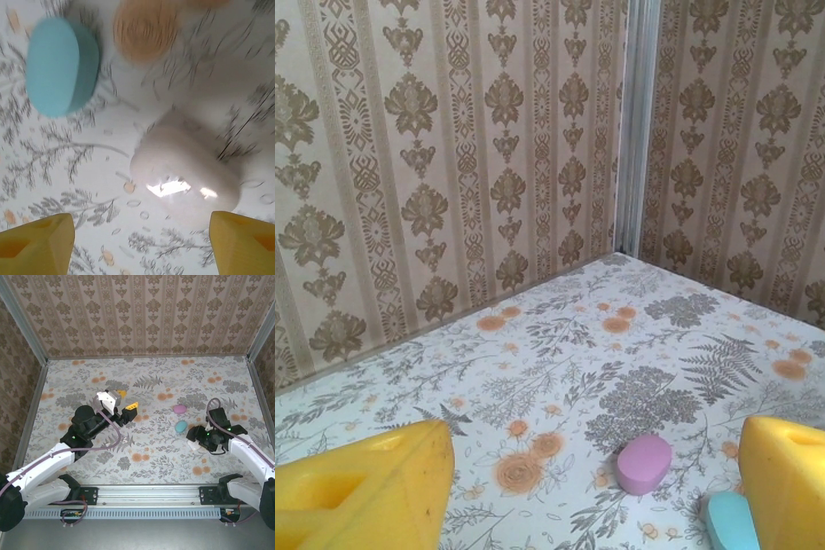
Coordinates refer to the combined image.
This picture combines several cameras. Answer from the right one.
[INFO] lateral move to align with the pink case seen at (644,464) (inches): right: 1.9
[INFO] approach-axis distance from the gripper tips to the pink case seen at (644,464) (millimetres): 219
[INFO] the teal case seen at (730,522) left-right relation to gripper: right
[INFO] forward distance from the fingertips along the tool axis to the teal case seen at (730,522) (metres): 0.164
